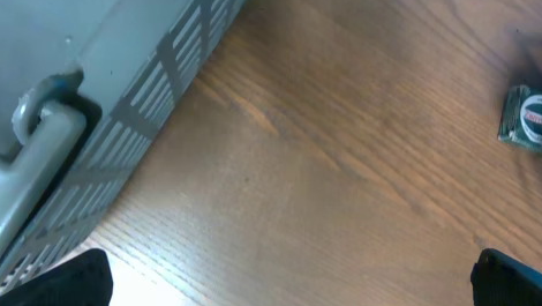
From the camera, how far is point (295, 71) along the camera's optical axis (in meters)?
0.397

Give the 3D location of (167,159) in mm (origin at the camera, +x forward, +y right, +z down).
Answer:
(374, -101, 6)

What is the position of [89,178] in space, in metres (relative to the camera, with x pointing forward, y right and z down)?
(0.201, -0.095, 0.013)

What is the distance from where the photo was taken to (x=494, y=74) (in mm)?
424

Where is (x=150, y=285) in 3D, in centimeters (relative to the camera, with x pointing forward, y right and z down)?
(36.2, -11.3, 12.4)

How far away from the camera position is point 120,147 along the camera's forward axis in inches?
8.69

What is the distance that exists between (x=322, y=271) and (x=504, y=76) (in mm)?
311

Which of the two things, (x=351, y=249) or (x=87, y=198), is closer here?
(x=87, y=198)

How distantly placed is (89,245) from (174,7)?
276 mm

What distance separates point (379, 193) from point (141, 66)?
30.0cm

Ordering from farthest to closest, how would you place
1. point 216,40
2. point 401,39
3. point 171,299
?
1. point 401,39
2. point 171,299
3. point 216,40

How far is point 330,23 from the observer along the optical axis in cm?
40.6

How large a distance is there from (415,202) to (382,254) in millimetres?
66

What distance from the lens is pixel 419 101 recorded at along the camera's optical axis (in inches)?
16.14

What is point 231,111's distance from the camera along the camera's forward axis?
385 millimetres

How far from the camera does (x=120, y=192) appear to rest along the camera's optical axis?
36.4cm

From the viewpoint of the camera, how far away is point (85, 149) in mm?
161

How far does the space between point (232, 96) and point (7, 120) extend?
207 mm

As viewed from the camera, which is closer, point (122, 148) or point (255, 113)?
point (122, 148)

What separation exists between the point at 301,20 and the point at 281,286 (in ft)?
0.917

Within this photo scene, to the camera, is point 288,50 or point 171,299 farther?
point 288,50

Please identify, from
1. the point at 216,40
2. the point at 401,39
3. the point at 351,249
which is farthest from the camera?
the point at 401,39

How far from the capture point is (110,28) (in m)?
0.156
